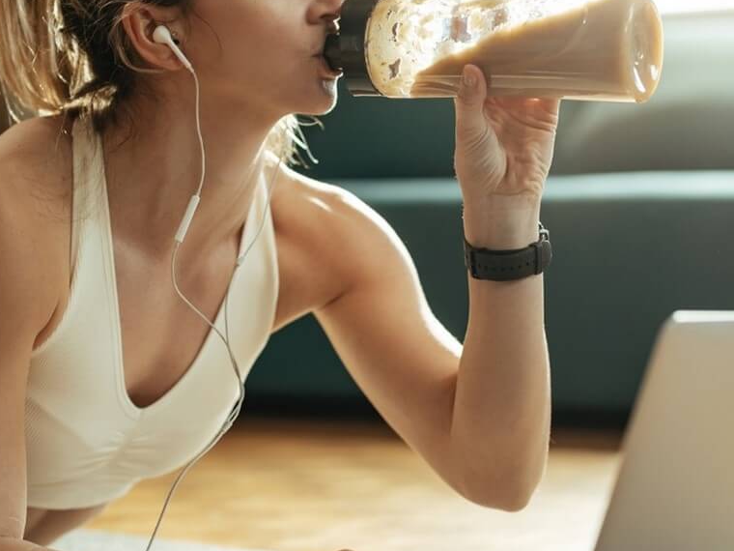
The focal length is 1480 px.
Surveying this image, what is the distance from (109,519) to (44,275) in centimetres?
87

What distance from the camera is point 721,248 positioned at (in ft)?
8.64

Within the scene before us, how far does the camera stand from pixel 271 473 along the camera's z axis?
2359 millimetres

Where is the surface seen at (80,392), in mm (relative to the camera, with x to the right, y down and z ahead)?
(-229, 94, 1183)

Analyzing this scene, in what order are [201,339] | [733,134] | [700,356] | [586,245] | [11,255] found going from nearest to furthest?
[700,356], [11,255], [201,339], [586,245], [733,134]

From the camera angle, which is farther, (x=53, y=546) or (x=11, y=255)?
(x=53, y=546)

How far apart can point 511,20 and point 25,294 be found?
1.33 feet

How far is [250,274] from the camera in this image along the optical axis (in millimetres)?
1305

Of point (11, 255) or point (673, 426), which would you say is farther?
point (11, 255)

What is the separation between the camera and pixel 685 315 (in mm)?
778

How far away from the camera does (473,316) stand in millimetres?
1153

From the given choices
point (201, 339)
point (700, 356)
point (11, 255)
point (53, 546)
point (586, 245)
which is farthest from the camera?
point (586, 245)

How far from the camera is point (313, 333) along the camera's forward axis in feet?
9.84

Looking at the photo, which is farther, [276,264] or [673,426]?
[276,264]

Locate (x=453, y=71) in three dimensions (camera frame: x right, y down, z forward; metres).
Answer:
(0.06, -0.15, 1.05)

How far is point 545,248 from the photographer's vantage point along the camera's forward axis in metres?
1.12

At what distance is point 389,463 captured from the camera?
96.0 inches

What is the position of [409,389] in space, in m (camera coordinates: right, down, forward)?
(0.04, 0.10, 1.30)

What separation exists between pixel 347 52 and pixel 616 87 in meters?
0.21

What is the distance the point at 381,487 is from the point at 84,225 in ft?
3.66

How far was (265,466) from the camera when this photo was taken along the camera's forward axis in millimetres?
2439

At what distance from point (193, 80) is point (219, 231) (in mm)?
165

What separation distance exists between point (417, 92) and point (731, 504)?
0.39 m
